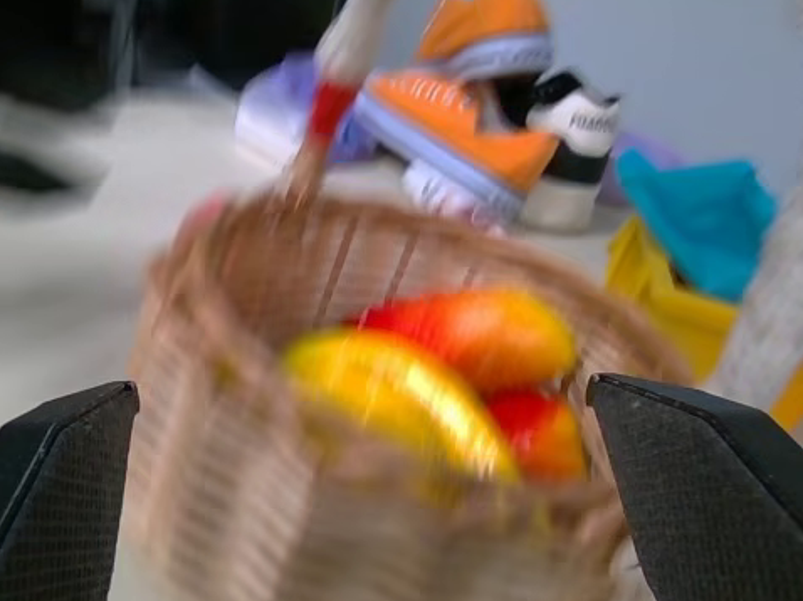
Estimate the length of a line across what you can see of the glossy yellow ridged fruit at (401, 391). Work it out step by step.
Real size ≈ 9.6 cm
Edges: (299, 341), (508, 445)
Apparent size = sqrt((508 - 299)^2 + (445 - 341)^2) = 233 px
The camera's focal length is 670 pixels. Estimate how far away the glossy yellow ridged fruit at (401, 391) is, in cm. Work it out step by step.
Depth = focal length * real size / apparent size = 670 * 9.6 / 233 = 27.6 cm
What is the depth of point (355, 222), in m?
0.31
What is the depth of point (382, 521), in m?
0.17
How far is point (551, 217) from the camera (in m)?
0.62
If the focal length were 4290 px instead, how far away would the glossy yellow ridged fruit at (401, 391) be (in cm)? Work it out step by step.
Depth = focal length * real size / apparent size = 4290 * 9.6 / 233 = 176.8 cm
